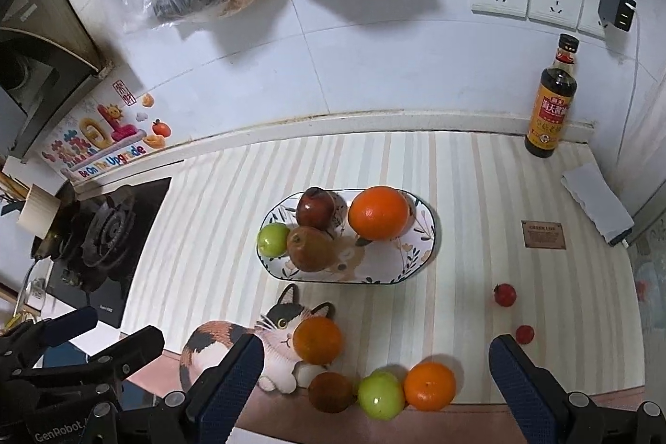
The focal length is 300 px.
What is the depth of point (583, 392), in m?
0.308
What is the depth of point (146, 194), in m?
0.617
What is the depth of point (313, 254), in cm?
39.8
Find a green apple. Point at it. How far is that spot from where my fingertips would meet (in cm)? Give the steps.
Where the fingertips would meet: at (377, 336), depth ≈ 12.9 cm
Green apple: at (272, 237), depth ≈ 41.8 cm
Forward = object depth − fingertip depth = 41.8 − 12.9 = 28.9 cm
Right of the fingertips ≈ -15.2 cm
Down from the fingertips ≈ -6.2 cm
Total distance = √(forward² + right² + down²) = √(28.9² + (-15.2)² + (-6.2)²) = 33.2 cm
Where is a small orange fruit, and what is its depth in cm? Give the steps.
Pixel: (317, 339)
Edge pixels: (292, 341), (342, 341)
Apparent size = 342 − 292 = 50 px
Physical size ≈ 6.4 cm
Distance from the camera = focal length × physical size ÷ apparent size = 300 × 6.4 ÷ 50 = 38.4 cm
